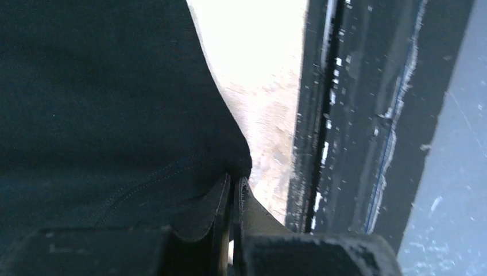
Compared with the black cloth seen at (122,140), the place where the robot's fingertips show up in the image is lower.
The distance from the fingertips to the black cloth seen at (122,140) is 0.072 metres.
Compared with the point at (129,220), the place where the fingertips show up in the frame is higher.
